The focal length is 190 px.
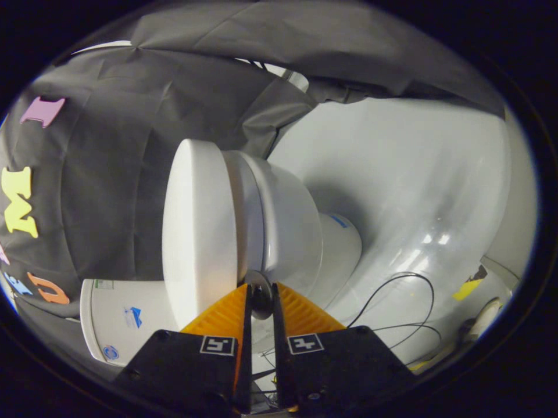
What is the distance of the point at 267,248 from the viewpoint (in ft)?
0.606

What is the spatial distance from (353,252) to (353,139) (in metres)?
0.435

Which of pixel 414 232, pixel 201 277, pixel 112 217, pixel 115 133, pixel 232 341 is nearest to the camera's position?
pixel 232 341

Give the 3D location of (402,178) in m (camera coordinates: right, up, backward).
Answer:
(0.357, 0.100, -0.444)

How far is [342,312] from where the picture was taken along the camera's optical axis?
19.31 inches

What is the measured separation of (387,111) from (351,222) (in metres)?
0.469

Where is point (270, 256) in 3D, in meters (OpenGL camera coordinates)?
(-0.008, -0.054, -0.182)

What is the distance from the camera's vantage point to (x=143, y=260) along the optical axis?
0.816 meters

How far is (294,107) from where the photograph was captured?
741 millimetres

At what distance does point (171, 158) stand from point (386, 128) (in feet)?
2.953

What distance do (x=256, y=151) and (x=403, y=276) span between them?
89.7 cm

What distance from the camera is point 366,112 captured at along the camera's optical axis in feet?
1.772

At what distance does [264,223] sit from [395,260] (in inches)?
17.28

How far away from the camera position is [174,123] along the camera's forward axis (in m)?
0.654

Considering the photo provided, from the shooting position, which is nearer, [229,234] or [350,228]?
[229,234]

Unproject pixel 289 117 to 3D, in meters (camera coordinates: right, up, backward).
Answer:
(0.057, 0.490, -0.778)

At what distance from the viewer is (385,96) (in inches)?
17.36

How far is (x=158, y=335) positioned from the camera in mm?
55

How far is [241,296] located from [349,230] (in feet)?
1.411

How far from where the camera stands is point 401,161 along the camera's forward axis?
17.59 inches

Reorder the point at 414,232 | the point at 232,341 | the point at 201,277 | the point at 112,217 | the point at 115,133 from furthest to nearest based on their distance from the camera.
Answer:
the point at 112,217
the point at 115,133
the point at 414,232
the point at 201,277
the point at 232,341

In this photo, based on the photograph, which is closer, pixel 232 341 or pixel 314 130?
pixel 232 341

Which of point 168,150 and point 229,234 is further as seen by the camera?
point 168,150
